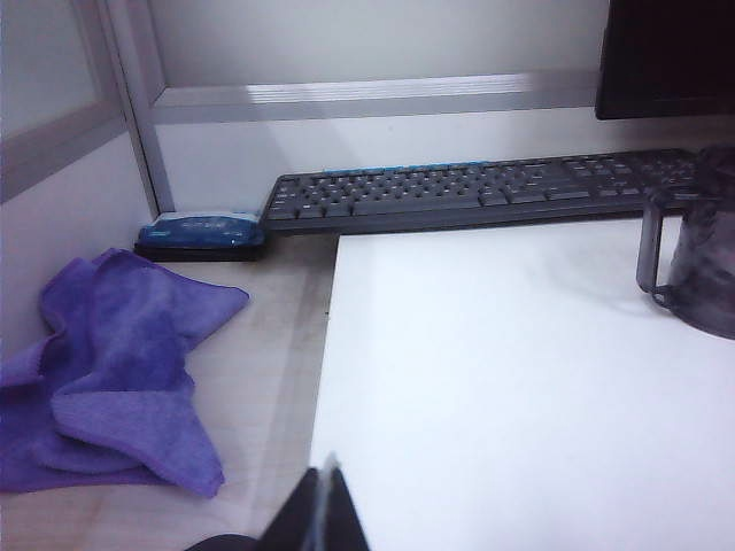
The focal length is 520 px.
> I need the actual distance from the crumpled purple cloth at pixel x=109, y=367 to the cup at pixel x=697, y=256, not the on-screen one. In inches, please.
Just about 14.6 inches.
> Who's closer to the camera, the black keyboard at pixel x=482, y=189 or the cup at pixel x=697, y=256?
The cup is nearer.
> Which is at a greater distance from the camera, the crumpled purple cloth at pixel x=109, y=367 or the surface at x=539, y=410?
My answer is the crumpled purple cloth at pixel x=109, y=367.
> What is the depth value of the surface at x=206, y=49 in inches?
Roughly 21.4 inches from the viewpoint.
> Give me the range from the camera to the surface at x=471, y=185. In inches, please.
I'd estimate 19.5 inches.
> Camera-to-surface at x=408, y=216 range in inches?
17.8 inches.
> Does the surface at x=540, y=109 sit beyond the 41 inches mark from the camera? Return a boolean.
False
